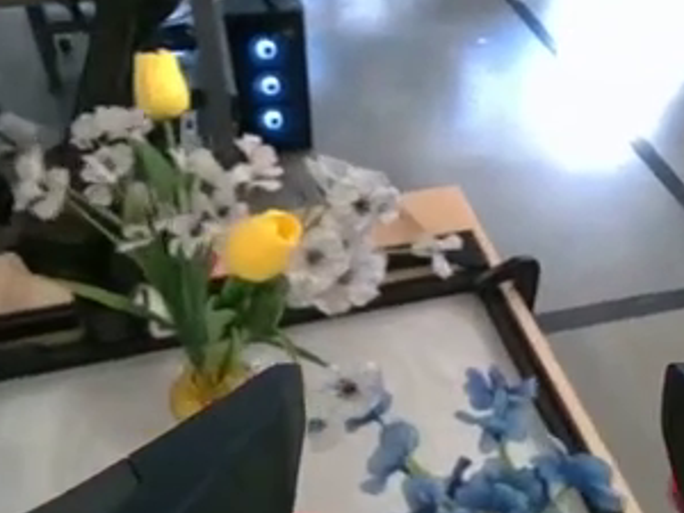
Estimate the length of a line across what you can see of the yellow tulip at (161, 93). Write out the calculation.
True size ≈ 4.8 cm
Opposite edges: (161, 51), (161, 119)
Size in pixels = 119 − 51 = 68 px
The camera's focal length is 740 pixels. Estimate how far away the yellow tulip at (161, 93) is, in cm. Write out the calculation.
Depth = focal length × true size ÷ size in pixels = 740 × 4.8 ÷ 68 = 52.2 cm
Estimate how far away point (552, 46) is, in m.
2.99
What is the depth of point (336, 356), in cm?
71.7
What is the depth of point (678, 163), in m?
2.42
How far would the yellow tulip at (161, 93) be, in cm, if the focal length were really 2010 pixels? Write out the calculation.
Depth = focal length × true size ÷ size in pixels = 2010 × 4.8 ÷ 68 = 141.9 cm
